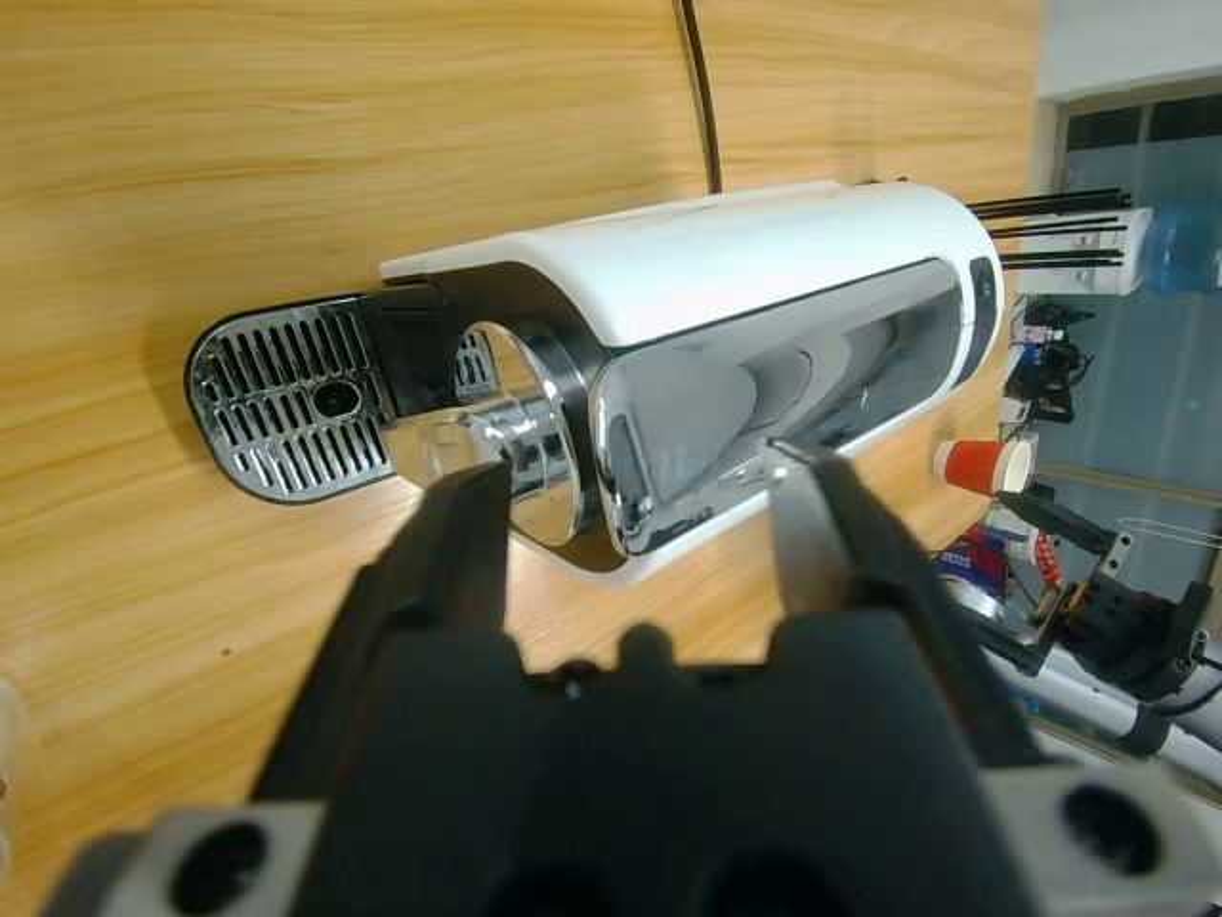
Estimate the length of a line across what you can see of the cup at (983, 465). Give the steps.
Actual size: about 6.5 cm
Endpoints: (983, 442), (983, 493)
Apparent size = 493 - 442 = 51 px
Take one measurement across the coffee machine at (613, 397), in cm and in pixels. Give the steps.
Actual size: about 32.4 cm
Endpoints: (225, 472), (996, 325)
Apparent size = sqrt((996 - 225)^2 + (472 - 325)^2) = 785 px
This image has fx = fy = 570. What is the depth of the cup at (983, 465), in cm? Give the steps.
Distance from the camera = focal length * actual size / apparent size = 570 * 6.5 / 51 = 72.6 cm
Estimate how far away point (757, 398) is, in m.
0.161
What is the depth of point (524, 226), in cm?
31.6
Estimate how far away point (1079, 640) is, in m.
0.382
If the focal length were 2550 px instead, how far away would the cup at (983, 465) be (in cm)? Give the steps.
Distance from the camera = focal length * actual size / apparent size = 2550 * 6.5 / 51 = 325.0 cm
